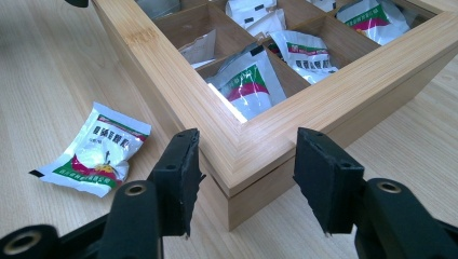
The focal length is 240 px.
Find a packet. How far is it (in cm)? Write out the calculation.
Location: (90, 169)
Edges: (72, 187), (112, 110)
Span in the image = √((112 − 72)² + (187 − 110)²) = 87 px
Actual span ≈ 6.9 cm
Distance from the camera = focal length × actual span / span in the image = 240 × 6.9 / 87 = 19.0 cm
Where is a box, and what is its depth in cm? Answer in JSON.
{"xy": [340, 106], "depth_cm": 11.9}
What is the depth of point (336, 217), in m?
0.071
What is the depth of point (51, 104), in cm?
23.6
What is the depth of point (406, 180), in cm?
18.8
